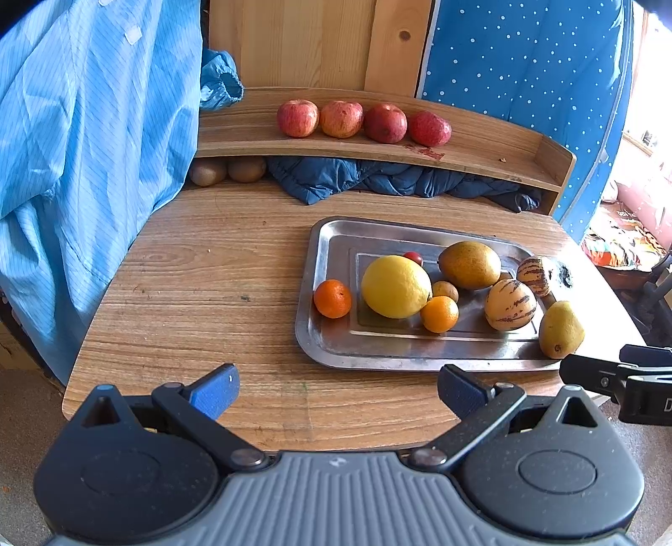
[INFO] the surface at (274,339) camera depth: 0.259 m
[INFO] the surface at (227,140) depth from viewpoint: 0.405 m
[INFO] the surface at (129,272) distance to camera: 0.291 m
[INFO] camera-to-surface at (278,77) distance: 0.421 m
[INFO] the surface at (605,308) range from camera: 0.332 m
[INFO] lens-to-surface at (317,457) distance: 0.060 m
[INFO] the surface at (196,48) z distance from camera: 0.318 m
[INFO] est. distance the surface at (605,308) to the surface at (278,77): 0.627 m
